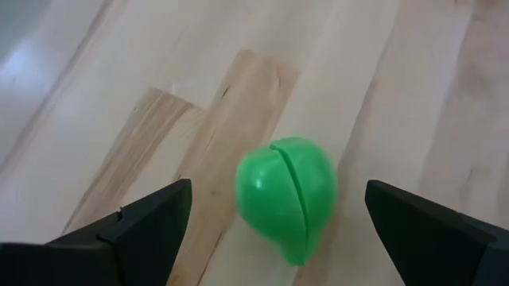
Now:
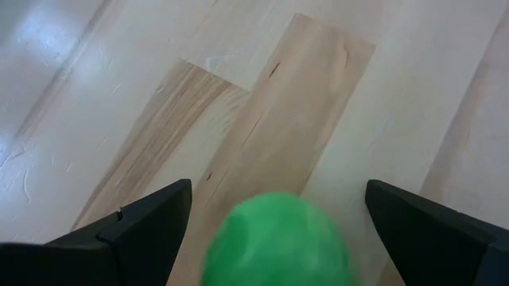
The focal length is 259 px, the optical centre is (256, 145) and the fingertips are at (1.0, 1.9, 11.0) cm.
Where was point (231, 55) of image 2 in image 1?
[192, 82]
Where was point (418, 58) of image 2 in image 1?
[329, 80]
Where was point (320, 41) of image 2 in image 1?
[260, 70]
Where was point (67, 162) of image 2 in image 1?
[58, 174]
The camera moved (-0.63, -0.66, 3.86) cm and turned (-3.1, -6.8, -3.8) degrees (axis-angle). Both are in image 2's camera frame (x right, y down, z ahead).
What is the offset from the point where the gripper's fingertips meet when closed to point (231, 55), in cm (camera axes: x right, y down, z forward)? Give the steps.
Same point in image 1: (192, 82)
Lens distortion: small
Corrected for the turn = (192, 82) rotated by (3.1, 6.8, 3.8) degrees = (228, 65)
Parallax in y = 65 - 55 = 10 px
Pixels from centre = 65 - 145 = -80 px
Depth = (focal length · move down - pixels from centre · move ahead) / parallax = (259 · (-0.66) - (-80) · 3.86) / 10 = (-170.94 - (-308.8)) / 10 = 137.86 / 10 = 13.8 cm
Right of the camera = (x - centre x) · depth / focal length = (231 - 256) · 13.8 / 259 = -1.3 cm
Down from the camera = (y - centre y) · depth / focal length = (55 - 145) · 13.8 / 259 = -4.8 cm
Offset = (right, down, depth) - fingertips = (-1.3, -4.8, 13.8) - (1.0, 1.9, 11.0) = (-2.3, -6.7, 2.8) cm
Would the fingertips close on that exact spot? no
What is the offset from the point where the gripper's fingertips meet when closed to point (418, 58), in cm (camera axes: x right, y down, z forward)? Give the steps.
Same point in image 1: (329, 80)
Lens distortion: small
Corrected for the turn = (329, 80) rotated by (3.1, 6.8, 3.8) degrees = (370, 68)
Parallax in x = 370 - 418 = -48 px
Pixels from centre = 370 - 256 = 114 px
Depth = (focal length · move right - pixels from centre · move ahead) / parallax = (259 · (-0.63) - 114 · 3.86) / (-48) = (-163.17 - 440.04) / (-48) = -603.21 / (-48) = 12.6 cm
Right of the camera = (x - centre x) · depth / focal length = (418 - 256) · 12.6 / 259 = 7.9 cm
Down from the camera = (y - centre y) · depth / focal length = (58 - 145) · 12.6 / 259 = -4.2 cm
Offset = (right, down, depth) - fingertips = (7.9, -4.2, 12.6) - (1.0, 1.9, 11.0) = (6.9, -6.1, 1.6) cm
Would the fingertips close on that exact spot? no
